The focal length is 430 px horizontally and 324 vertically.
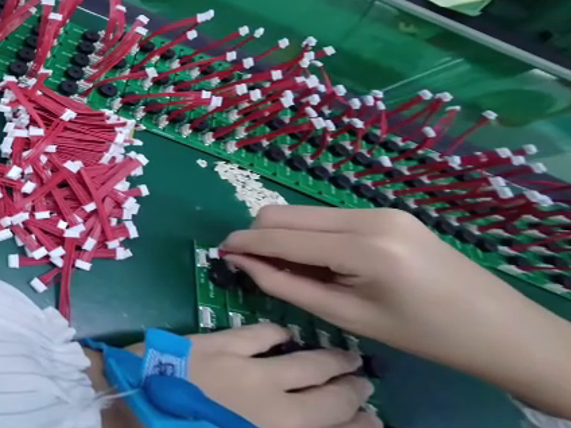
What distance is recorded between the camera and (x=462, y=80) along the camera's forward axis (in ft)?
3.054

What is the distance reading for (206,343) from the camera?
22.9 centimetres

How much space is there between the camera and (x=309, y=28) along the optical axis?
42.72 inches

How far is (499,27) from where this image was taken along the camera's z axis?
808 millimetres

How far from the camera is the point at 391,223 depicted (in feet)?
0.735
